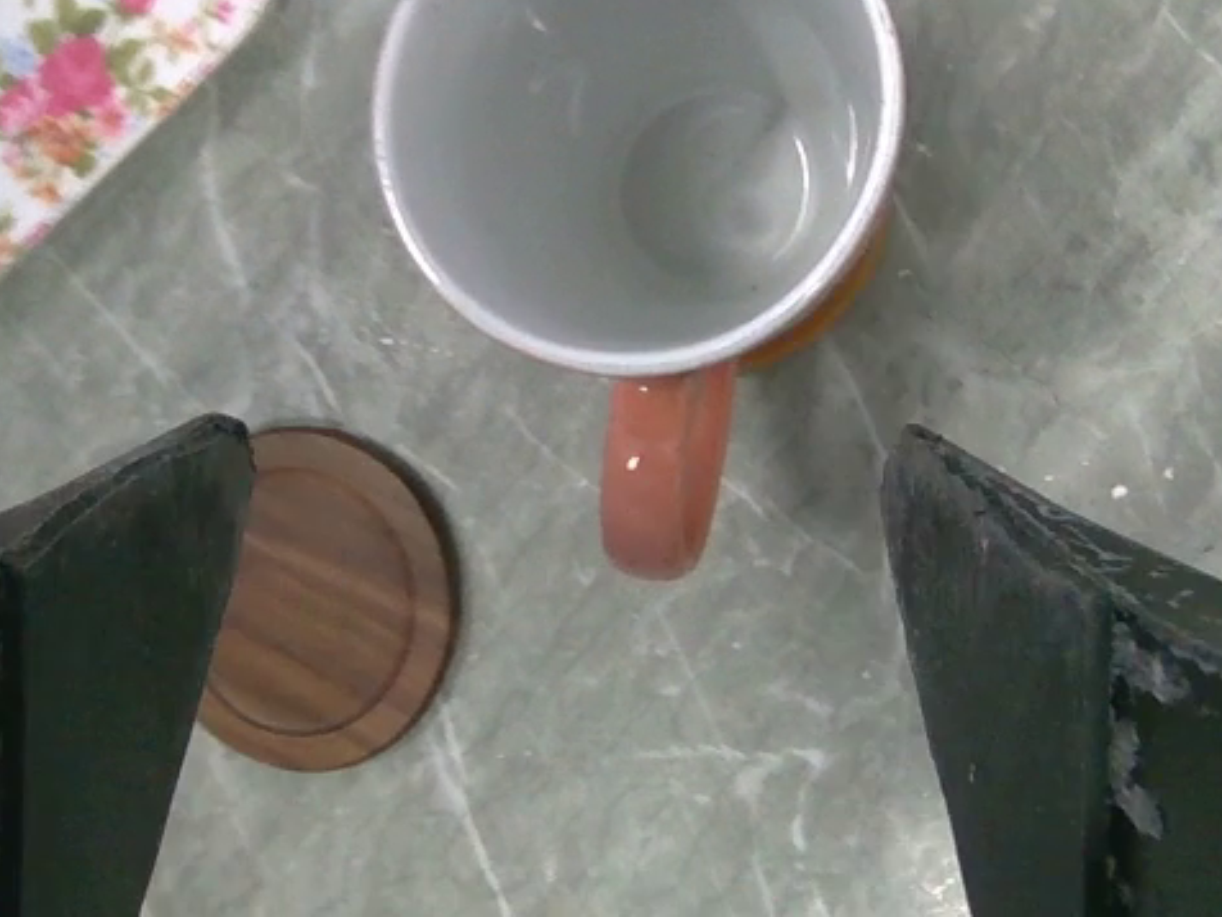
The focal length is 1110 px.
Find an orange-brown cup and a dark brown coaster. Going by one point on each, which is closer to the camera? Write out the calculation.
Orange-brown cup: at (604, 3), depth ≈ 19.9 cm
Dark brown coaster: at (340, 620), depth ≈ 28.8 cm
Compare the depths: 19.9 < 28.8
Closer: orange-brown cup
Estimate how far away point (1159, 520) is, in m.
0.246
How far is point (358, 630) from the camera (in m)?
0.286
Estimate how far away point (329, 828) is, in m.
0.293
